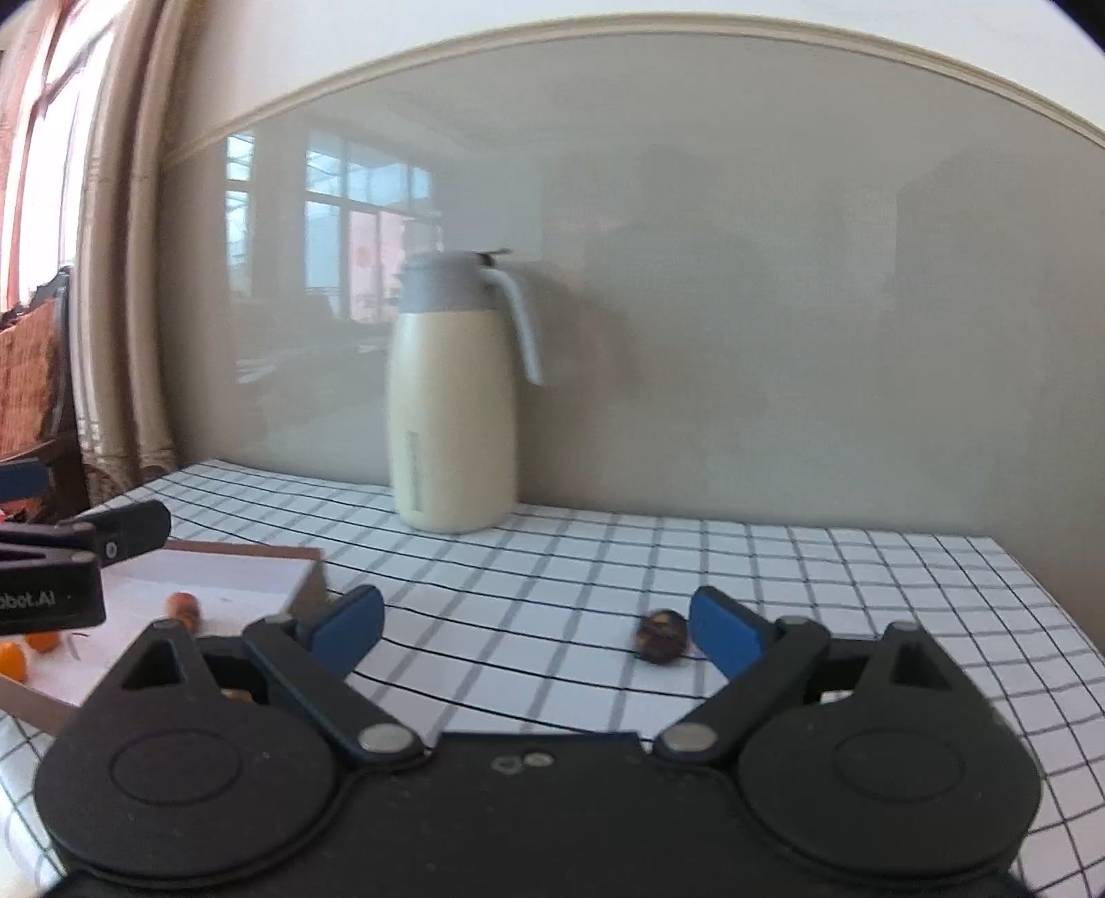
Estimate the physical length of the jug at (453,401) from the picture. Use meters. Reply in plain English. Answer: The longest measurement of the jug at (453,401) is around 0.270 meters.
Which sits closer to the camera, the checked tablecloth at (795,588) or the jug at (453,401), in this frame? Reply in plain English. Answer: Checking the checked tablecloth at (795,588) against the jug at (453,401), the one with less depth is the checked tablecloth.
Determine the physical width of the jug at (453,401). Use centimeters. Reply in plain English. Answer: The true width of the jug at (453,401) is 12.4 centimeters.
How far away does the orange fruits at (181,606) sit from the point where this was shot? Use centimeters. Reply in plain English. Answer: The orange fruits at (181,606) is at a depth of 31.0 centimeters.
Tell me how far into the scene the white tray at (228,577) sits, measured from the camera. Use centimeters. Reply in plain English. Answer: The white tray at (228,577) sits 37.7 centimeters from the camera.
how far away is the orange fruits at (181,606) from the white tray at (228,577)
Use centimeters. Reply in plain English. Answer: A string stretched from the white tray at (228,577) to the orange fruits at (181,606) would measure 6.8 centimeters.
